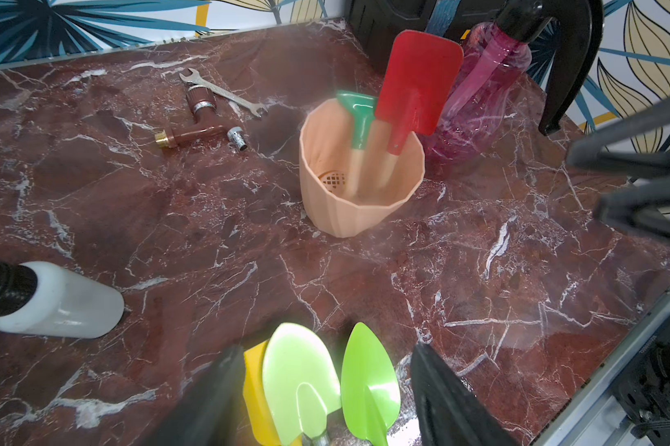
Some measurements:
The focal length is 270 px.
(1) wrist cam: the wrench at (257,107) above or below the jaws' center line, how far
(Unit: inches)
Solution: Up: 0.6 inches
(2) what is distance of the wrench at (257,107) to the camera
(Unit: inches)
Solution: 17.3 inches
(3) tool tip to the brown tap fitting at (211,124), distance please
(Unit: inches)
Solution: 14.5 inches
